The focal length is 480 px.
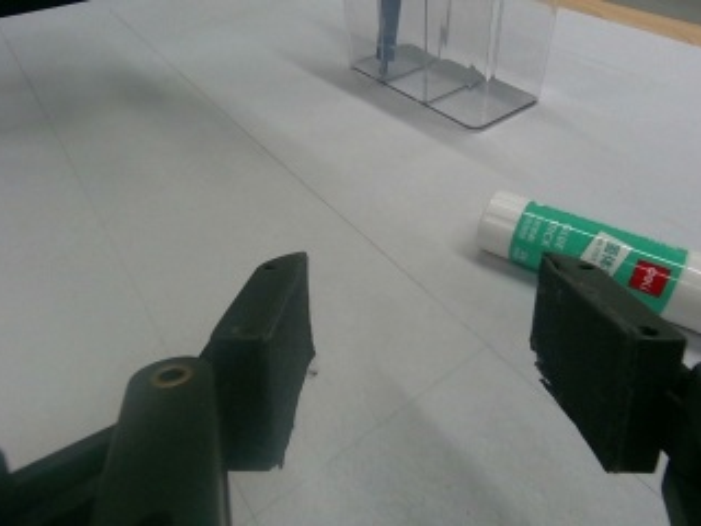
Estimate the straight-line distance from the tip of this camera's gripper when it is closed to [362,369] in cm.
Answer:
6.3

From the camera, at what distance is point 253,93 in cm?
32.5

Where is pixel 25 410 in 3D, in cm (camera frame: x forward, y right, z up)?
(16.8, -11.0, -5.0)

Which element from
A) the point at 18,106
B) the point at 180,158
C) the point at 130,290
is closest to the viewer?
the point at 130,290

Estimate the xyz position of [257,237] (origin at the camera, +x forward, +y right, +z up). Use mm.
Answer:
(220, -42, 12)

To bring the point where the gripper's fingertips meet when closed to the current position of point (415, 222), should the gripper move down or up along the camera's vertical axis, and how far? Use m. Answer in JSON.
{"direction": "up", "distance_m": 0.025}

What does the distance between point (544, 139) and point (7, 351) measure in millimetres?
266

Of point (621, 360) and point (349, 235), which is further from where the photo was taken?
point (349, 235)

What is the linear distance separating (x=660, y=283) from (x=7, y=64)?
47.0 centimetres

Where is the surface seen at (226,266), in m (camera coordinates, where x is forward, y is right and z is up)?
(0.209, -0.053, -0.001)

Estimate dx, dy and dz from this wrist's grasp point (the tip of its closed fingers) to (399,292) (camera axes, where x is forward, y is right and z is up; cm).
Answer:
(7.7, 0.4, -0.5)

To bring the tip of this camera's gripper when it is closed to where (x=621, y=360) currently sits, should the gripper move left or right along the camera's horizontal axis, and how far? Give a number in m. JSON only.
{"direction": "right", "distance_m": 0.023}

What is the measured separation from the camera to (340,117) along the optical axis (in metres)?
0.291

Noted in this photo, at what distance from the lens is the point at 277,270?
9.5 cm

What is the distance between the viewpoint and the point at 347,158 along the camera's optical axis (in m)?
0.258

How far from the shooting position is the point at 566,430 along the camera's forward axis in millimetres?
143

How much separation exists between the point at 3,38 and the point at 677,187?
0.528 metres

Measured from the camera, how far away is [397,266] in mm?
199

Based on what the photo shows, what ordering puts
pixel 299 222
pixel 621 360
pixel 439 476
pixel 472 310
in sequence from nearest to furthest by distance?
pixel 621 360
pixel 439 476
pixel 472 310
pixel 299 222

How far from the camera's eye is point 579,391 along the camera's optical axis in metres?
0.078

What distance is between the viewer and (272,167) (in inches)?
10.19

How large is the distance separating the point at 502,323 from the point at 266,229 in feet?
0.374

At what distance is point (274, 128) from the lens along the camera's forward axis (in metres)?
0.289

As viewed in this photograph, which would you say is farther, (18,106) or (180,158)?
(18,106)

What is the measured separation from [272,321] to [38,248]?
0.659 feet

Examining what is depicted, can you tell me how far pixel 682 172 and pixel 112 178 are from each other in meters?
0.296

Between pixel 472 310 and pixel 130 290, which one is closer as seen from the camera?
pixel 472 310
